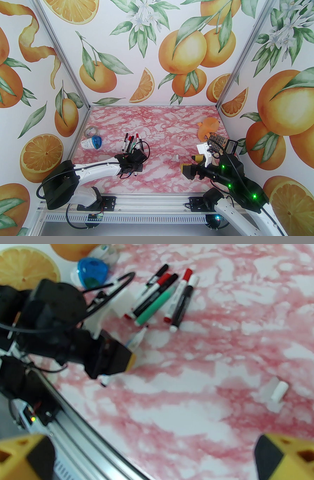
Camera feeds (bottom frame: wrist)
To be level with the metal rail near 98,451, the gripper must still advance 0.19 metres.
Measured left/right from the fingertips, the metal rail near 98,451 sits 0.11 metres left.
